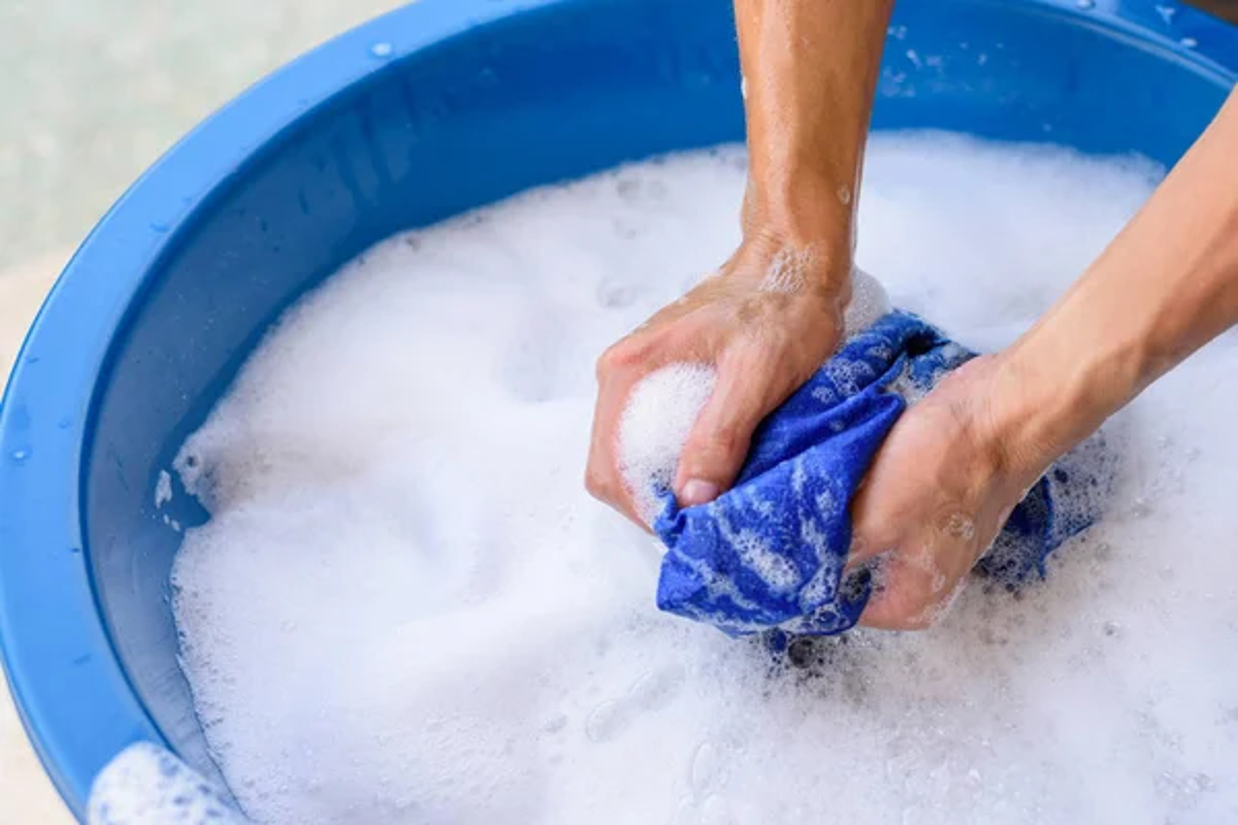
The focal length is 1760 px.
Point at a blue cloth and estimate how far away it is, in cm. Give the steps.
Location: (816, 493)
Opposite edges: (659, 580), (1100, 444)
Size in pixels = sqrt((1100 - 659)**2 + (580 - 444)**2) = 461 px
Real size ~ 22.0 cm
Distance = focal length * real size / size in pixels = 1760 * 22.0 / 461 = 84.0 cm
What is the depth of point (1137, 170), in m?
1.17
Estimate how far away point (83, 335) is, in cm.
95.5
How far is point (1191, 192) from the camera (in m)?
0.75
